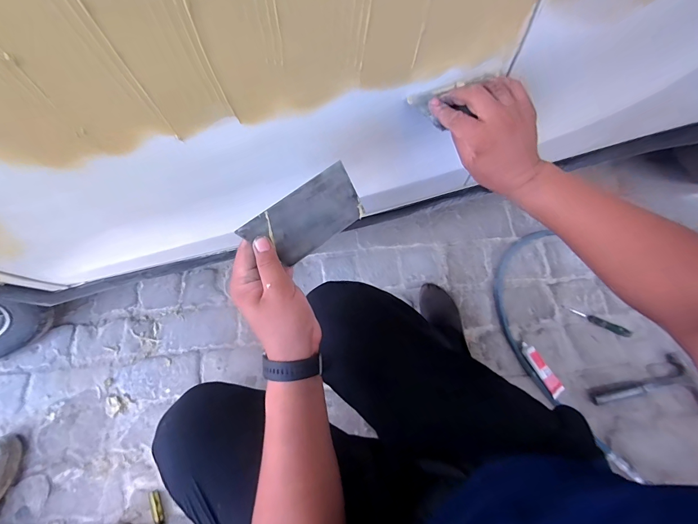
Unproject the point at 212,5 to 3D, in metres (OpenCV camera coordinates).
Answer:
(-0.129, -0.242, 0.314)

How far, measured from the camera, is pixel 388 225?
1056 millimetres

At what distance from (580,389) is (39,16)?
44.94 inches

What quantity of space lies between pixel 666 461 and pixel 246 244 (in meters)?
1.049

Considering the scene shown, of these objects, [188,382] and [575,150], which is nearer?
[188,382]

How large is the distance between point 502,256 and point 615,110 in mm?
822

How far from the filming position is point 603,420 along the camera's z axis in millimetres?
814

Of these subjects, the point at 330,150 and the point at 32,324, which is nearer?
the point at 330,150

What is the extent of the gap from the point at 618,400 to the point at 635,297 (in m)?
0.635

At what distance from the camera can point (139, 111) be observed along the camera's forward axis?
0.386m

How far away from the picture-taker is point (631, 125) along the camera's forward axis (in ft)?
4.091

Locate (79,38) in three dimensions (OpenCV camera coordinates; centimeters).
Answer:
(-25.0, -20.7, 30.9)

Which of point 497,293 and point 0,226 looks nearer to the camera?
point 0,226

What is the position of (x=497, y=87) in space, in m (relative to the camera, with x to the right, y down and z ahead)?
(0.174, -0.205, 0.392)

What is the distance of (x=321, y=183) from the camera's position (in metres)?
0.369

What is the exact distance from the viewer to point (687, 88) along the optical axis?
1.030 metres

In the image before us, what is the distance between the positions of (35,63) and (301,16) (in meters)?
0.261

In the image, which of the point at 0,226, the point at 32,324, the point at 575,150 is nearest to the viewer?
the point at 0,226

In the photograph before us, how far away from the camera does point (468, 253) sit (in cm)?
100.4

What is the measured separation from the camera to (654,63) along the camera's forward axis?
1041mm

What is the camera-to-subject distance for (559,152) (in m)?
1.541

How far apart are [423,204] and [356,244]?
1.117ft

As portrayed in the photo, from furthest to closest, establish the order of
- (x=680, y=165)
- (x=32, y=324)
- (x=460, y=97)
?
(x=680, y=165), (x=32, y=324), (x=460, y=97)
